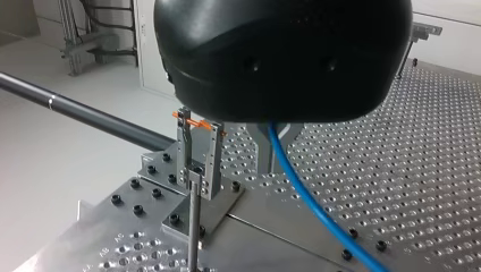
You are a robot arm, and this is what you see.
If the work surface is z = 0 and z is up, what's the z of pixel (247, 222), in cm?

Its height is 0.0 cm.

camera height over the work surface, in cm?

The camera is at 28.5 cm.

